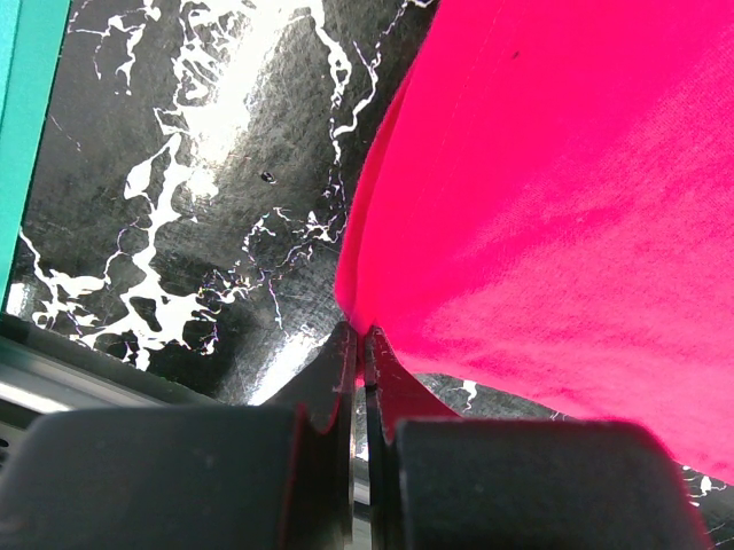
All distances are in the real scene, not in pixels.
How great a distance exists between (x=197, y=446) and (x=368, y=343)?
110 mm

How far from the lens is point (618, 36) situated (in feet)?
0.393

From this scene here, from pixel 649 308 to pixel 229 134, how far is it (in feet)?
0.524

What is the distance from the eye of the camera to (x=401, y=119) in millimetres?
133

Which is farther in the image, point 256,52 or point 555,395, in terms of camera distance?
point 555,395

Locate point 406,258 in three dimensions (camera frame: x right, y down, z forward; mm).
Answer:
(13, -7, 159)

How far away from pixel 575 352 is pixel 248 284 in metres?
0.129

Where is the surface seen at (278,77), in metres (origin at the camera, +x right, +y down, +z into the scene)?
(-0.026, -0.058, 0.127)

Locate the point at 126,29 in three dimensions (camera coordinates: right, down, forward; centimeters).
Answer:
(-6.6, -6.9, 12.1)

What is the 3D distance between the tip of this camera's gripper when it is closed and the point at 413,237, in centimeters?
3.8

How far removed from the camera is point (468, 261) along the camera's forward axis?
0.158 meters

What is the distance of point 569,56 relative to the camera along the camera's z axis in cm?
12.3

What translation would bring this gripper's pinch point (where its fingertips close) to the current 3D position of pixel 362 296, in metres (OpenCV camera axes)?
(0.000, -0.013, 0.015)

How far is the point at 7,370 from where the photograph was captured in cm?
19.8

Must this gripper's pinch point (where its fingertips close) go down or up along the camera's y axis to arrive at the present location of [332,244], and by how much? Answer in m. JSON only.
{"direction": "up", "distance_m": 0.031}

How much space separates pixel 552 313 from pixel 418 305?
0.166 ft

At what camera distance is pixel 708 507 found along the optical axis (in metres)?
0.029

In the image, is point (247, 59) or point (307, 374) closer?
point (307, 374)

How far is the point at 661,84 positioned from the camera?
0.125m

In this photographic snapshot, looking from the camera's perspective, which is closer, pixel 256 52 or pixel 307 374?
pixel 307 374

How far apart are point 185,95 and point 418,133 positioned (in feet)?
0.229

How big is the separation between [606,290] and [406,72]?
10.5cm

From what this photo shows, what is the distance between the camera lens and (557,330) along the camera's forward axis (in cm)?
17.0

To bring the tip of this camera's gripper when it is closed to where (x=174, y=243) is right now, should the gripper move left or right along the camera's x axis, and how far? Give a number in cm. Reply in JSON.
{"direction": "left", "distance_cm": 6.6}

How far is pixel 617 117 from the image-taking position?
13.1 cm

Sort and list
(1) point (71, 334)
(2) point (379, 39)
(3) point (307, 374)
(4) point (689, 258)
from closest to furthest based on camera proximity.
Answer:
(3) point (307, 374) < (2) point (379, 39) < (4) point (689, 258) < (1) point (71, 334)

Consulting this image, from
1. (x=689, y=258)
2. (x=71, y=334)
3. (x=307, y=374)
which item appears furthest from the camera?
(x=71, y=334)
